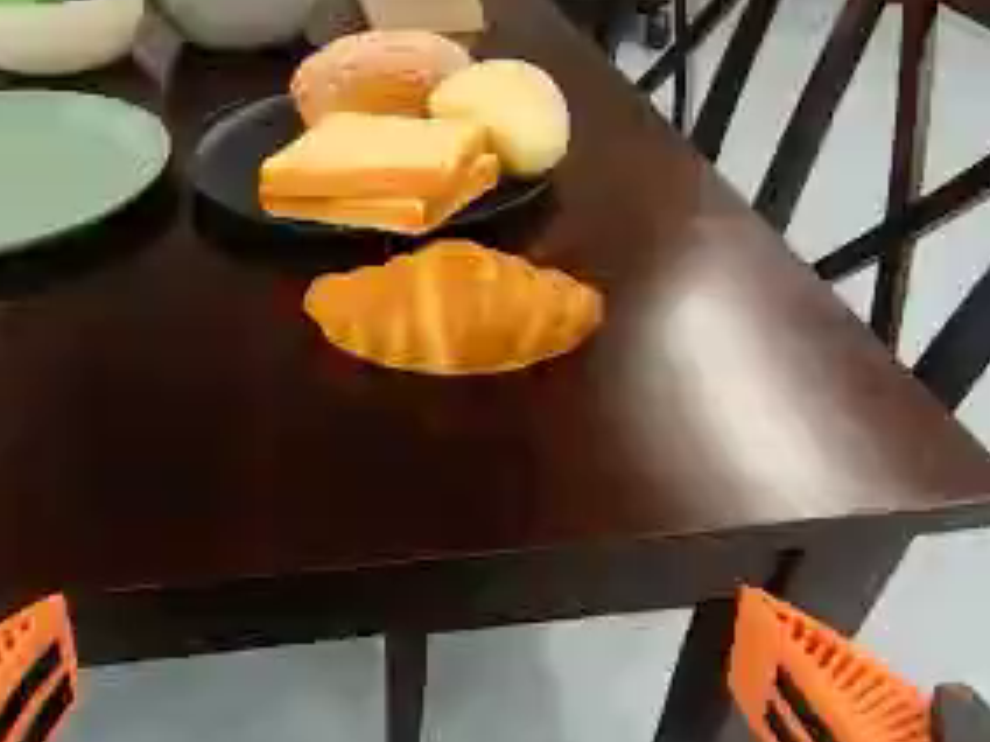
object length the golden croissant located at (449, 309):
14.5 centimeters
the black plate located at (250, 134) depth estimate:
59.9 centimeters
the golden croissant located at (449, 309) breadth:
6.1 centimeters
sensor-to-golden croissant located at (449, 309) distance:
38.3 centimeters
